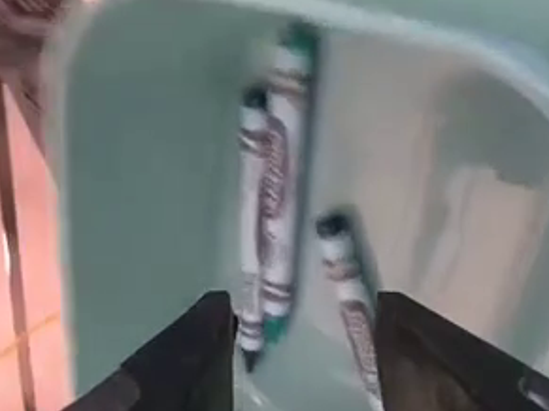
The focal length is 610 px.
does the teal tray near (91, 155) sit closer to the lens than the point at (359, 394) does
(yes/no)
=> Yes.
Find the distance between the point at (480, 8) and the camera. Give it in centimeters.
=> 12.0 cm.
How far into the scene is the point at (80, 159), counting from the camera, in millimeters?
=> 123 mm.
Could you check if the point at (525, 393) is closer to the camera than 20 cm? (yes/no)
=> Yes.
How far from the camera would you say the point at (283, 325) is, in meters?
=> 0.173 m.
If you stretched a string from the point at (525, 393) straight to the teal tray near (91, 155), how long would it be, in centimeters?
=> 9.2 cm.
